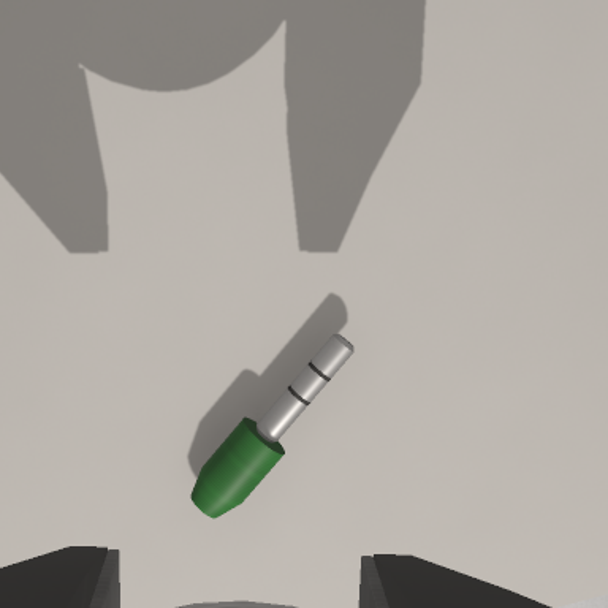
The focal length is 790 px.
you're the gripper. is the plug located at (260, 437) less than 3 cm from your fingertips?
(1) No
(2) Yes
1

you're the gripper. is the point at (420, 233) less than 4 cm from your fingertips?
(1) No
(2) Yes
1

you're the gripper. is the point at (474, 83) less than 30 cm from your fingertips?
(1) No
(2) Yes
2

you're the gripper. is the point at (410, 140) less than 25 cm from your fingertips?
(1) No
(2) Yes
2

